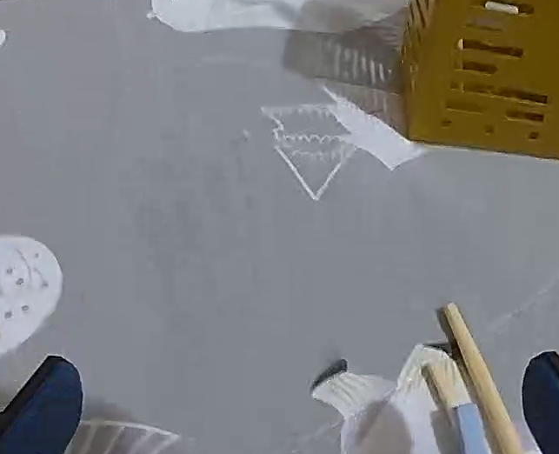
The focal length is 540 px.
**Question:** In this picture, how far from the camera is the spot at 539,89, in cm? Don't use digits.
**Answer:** Twenty-two centimetres

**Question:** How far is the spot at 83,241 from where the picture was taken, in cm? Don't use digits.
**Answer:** Nineteen centimetres

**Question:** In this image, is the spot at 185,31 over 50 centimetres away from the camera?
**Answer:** No

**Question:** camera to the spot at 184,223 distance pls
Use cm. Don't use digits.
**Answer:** Twenty centimetres

